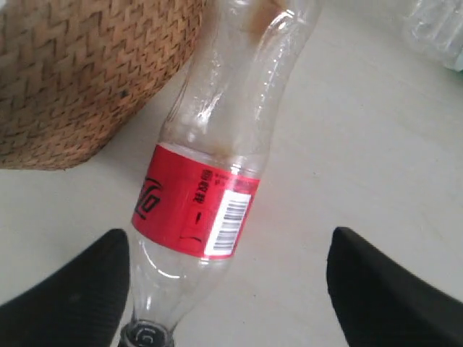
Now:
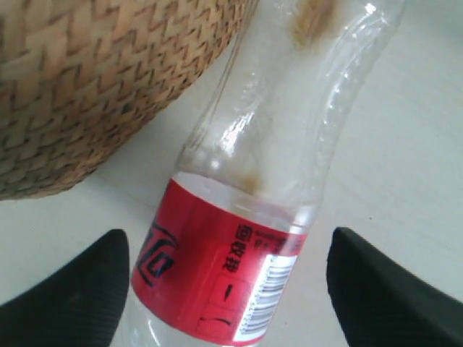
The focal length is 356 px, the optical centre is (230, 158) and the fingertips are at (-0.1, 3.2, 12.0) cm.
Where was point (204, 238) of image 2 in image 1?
[179, 180]
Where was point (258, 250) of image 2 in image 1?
[217, 187]
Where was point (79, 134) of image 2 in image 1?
[94, 112]
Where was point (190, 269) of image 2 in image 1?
[170, 202]
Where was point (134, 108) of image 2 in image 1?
[130, 93]
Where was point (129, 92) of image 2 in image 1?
[125, 82]
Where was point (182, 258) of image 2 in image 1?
[165, 196]
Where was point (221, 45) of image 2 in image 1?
[192, 45]
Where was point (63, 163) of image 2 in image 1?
[83, 134]
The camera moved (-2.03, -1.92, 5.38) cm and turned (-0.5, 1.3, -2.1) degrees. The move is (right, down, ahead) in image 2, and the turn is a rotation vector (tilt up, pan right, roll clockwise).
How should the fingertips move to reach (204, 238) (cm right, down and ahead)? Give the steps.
Same point in image 1: (179, 180)
Lens distortion: small
Corrected for the turn = (179, 180) rotated by (0.5, -1.3, 2.1) degrees = (170, 175)
Shift in y = 175 - 238 = -63 px
Pixels from centre = 175 - 158 = 17 px
Depth = (focal length * move down - pixels from centre * move ahead) / shift = (356 * (-1.92) - 17 * 5.38) / (-63) = (-683.52 - 91.46) / (-63) = -774.98 / (-63) = 12.3 cm
Right of the camera = (x - centre x) * depth / focal length = (204 - 230) * 12.3 / 356 = -0.9 cm
Down from the camera = (y - centre y) * depth / focal length = (238 - 158) * 12.3 / 356 = 2.8 cm
Offset = (right, down, depth) - fingertips = (-0.9, 2.8, 12.3) - (-0.1, 3.2, 12.0) = (-0.8, -0.4, 0.3) cm
If I closed now, would that point be between the fingertips? yes
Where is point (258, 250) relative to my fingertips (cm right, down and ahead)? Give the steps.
Same point in image 1: (217, 187)
Lens distortion: small
Corrected for the turn = (217, 187) rotated by (0.5, -1.3, 2.1) degrees = (208, 183)
Shift in y = 183 - 250 = -67 px
Pixels from centre = 183 - 158 = 25 px
Depth = (focal length * move down - pixels from centre * move ahead) / shift = (356 * (-1.92) - 25 * 5.38) / (-67) = (-683.52 - 134.5) / (-67) = -818.02 / (-67) = 12.2 cm
Right of the camera = (x - centre x) * depth / focal length = (258 - 230) * 12.2 / 356 = 1.0 cm
Down from the camera = (y - centre y) * depth / focal length = (250 - 158) * 12.2 / 356 = 3.2 cm
Offset = (right, down, depth) - fingertips = (1.0, 3.2, 12.2) - (-0.1, 3.2, 12.0) = (1.1, 0.0, 0.2) cm
If I closed now, would that point be between the fingertips? yes
